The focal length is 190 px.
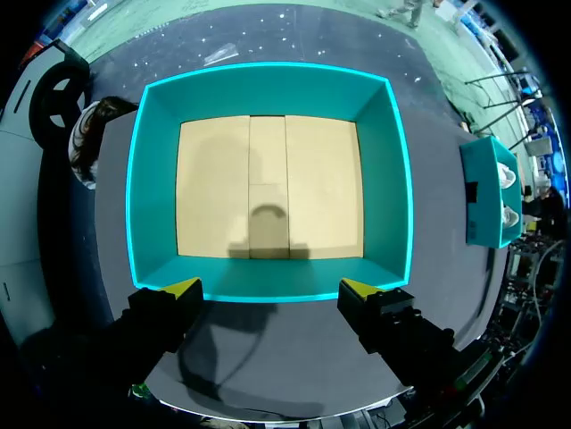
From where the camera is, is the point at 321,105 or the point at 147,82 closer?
the point at 321,105

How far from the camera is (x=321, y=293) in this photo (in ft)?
0.647

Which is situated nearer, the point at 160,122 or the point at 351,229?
the point at 160,122

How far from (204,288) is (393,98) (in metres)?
0.362

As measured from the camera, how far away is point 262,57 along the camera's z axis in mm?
323

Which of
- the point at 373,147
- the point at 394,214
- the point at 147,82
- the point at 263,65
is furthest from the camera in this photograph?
the point at 147,82

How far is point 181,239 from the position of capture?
1.056 ft

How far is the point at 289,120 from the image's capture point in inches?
12.74

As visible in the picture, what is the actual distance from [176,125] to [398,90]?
1.727 feet

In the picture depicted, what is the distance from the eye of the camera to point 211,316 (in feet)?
1.077

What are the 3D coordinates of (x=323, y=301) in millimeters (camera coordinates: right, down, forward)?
(87, 172, 335)

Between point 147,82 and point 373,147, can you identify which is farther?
point 147,82

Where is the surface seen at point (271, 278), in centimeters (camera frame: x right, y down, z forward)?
(-1.0, 8.6, 24.3)

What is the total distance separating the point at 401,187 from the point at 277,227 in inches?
8.19

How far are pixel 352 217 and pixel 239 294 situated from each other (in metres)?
0.241

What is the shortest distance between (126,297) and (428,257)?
0.752 metres

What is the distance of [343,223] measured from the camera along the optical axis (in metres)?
0.331

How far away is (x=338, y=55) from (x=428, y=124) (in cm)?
29.3

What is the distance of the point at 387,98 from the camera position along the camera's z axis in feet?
0.671

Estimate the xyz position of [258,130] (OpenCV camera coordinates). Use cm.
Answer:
(-3.8, -15.2, 32.2)

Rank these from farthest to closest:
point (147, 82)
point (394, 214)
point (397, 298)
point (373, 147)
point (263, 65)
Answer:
1. point (147, 82)
2. point (373, 147)
3. point (394, 214)
4. point (263, 65)
5. point (397, 298)

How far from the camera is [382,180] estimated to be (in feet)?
0.862

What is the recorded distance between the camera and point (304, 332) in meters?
0.335
